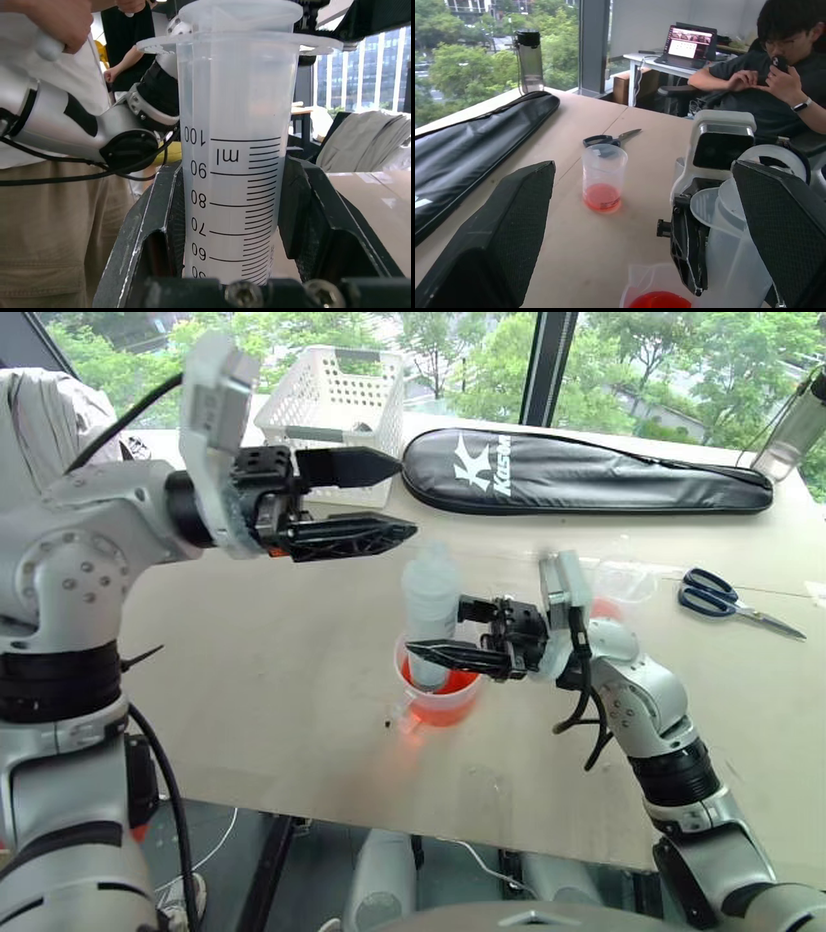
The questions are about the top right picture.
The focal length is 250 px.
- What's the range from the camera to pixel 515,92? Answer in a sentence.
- The estimated depth of pixel 515,92 from the camera is 766mm.
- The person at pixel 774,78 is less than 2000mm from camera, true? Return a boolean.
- True
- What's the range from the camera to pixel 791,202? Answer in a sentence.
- In camera coordinates, pixel 791,202 has a depth of 69mm.
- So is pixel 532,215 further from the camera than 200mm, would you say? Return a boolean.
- False
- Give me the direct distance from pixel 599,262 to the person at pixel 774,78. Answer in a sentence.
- Measured point to point, pixel 599,262 and the person at pixel 774,78 are 824mm apart.
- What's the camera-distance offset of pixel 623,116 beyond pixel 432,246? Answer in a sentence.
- Taking pixel 432,246 as the reference, pixel 623,116 is farther away by 409mm.
